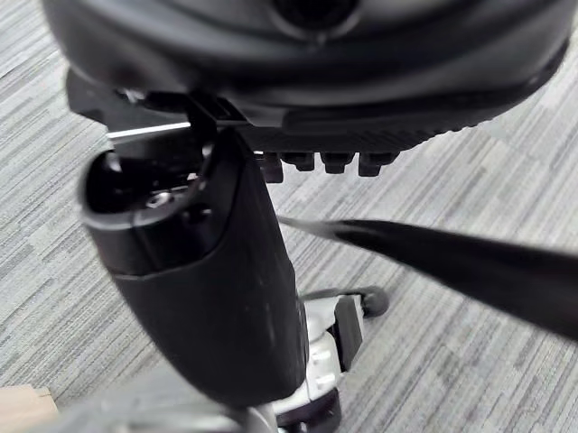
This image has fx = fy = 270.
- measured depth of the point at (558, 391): 48.7 centimeters
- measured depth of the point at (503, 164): 64.6 centimeters
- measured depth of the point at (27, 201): 82.7 centimeters
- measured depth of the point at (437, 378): 52.1 centimeters
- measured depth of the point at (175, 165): 5.3 centimeters
